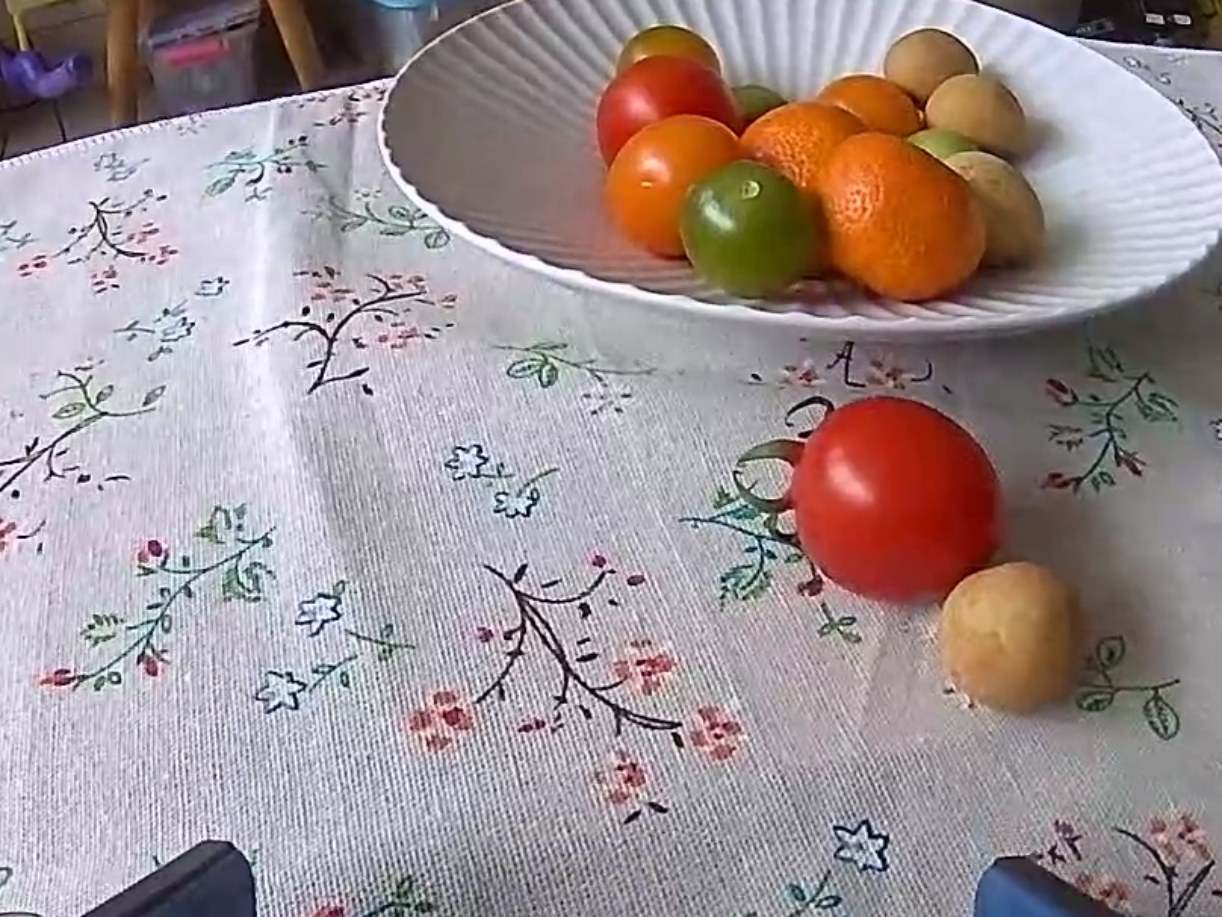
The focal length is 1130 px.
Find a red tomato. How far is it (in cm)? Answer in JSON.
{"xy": [896, 500], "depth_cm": 17.8}
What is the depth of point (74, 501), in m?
0.217
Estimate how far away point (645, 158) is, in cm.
22.1
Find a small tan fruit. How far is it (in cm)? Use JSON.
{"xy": [1009, 633], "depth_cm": 16.7}
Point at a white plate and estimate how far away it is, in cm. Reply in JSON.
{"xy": [499, 126], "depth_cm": 26.7}
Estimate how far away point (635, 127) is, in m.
0.244
